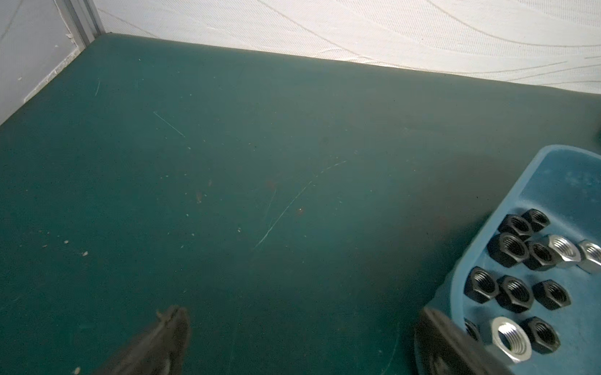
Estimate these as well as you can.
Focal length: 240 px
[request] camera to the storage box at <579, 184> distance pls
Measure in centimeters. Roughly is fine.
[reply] ~21 centimeters
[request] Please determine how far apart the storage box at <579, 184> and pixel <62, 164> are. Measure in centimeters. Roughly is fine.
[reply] ~44 centimeters
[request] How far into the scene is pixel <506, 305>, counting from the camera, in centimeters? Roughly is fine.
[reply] ~17 centimeters
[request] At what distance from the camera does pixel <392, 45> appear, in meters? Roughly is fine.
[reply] ~0.39 meters
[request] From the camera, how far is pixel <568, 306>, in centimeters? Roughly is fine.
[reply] ~18 centimeters
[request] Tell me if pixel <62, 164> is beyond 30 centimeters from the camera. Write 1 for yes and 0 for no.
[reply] 0
